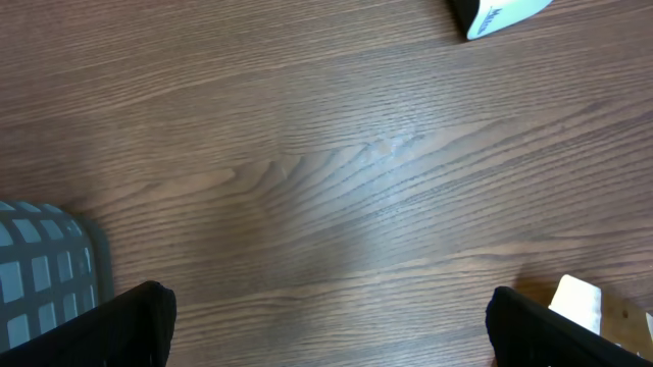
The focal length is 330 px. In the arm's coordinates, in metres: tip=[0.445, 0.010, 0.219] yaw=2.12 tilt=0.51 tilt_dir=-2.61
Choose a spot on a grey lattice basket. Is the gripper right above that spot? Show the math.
Grey lattice basket: pixel (55, 259)
Where the gripper would land: (324, 232)
Gap right in the picture ≈ -0.192 m
Gap up in the picture ≈ -0.014 m
Picture right, in the arm's axes = (cos(yaw), sin(yaw)) = (cos(2.12), sin(2.12)) = (-0.522, 0.853)
Picture up, in the arm's axes = (-sin(yaw), cos(yaw)) = (-0.853, -0.522)
Move = gap right × picture right + gap up × picture up = -0.192 × (-0.522, 0.853) + (-0.014) × (-0.853, -0.522) = (0.112, -0.156) m
Goal = tip + move = (0.445, 0.010) + (0.112, -0.156) = (0.557, -0.146) m
Length of the move = √(0.112² + (-0.156)²) = 0.192 m
Lined up (within 0.02 m)? 0.192 ≥ 0.02, so no
